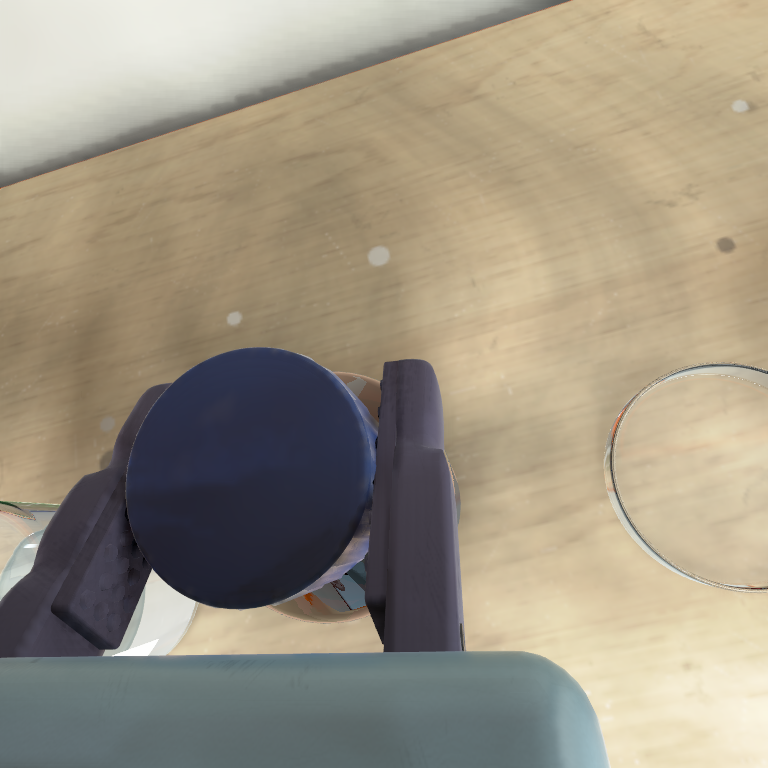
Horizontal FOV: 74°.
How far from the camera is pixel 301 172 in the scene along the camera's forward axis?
0.934 ft

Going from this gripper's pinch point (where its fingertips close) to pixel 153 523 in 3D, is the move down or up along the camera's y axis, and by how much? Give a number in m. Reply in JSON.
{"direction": "down", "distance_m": 0.024}

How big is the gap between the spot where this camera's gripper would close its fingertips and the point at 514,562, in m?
0.132

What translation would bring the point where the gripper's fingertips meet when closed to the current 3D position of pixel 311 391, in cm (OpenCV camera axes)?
(-1.4, 0.0, -2.5)

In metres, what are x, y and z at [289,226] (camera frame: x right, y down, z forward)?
(-0.051, -0.085, 0.276)

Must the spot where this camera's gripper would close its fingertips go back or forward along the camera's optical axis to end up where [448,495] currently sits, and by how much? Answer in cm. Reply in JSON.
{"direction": "back", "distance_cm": 3.6}

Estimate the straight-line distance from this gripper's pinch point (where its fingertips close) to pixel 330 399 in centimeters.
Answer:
2.8

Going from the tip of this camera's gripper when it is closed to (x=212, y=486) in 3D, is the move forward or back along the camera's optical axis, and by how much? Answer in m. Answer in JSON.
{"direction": "back", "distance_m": 0.027}

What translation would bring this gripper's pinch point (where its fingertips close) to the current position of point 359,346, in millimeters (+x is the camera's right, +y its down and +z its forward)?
(-13, -19, 132)

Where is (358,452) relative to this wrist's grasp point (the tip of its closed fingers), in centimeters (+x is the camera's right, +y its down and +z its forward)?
(-0.5, 1.1, -3.0)

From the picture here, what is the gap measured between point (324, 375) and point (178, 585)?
0.145 feet

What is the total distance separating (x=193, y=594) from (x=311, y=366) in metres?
0.044

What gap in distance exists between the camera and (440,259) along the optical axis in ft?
0.841

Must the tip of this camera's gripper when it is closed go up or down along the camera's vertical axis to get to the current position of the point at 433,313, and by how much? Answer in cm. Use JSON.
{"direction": "up", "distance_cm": 3.5}

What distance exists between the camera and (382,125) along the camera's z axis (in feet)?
0.931

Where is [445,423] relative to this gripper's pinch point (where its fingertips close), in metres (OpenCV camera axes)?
(0.028, 0.017, 0.115)

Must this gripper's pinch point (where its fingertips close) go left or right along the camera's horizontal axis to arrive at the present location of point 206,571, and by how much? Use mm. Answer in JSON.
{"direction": "left", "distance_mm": 31}

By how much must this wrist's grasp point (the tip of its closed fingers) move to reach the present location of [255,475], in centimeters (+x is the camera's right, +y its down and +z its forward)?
(-2.3, 1.5, -2.8)

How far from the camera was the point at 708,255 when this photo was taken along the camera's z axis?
234mm

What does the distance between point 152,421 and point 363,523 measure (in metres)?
0.045
